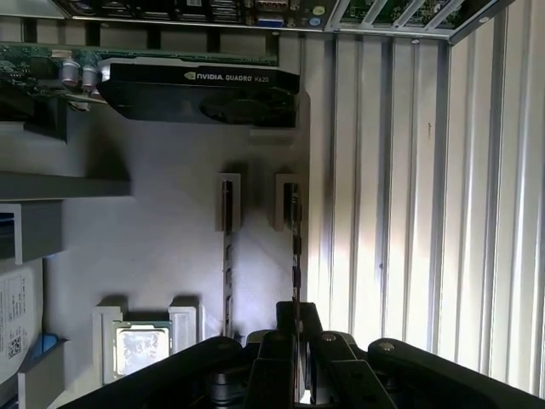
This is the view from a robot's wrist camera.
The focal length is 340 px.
Could you estimate how far pixel column 268, row 31 is from the camera? Roughly is fine. 22 centimetres
Which is nearer to us in this shot, pixel column 425, row 219 or pixel column 254, row 59? pixel column 254, row 59
the depth at pixel column 463, row 128? Roughly is fine. 23 centimetres
How far off is pixel column 322, row 296 from whoever took this picture? Roughly is fine. 23 centimetres
Depth to pixel column 105, row 361, please. Roughly is fine. 21 centimetres
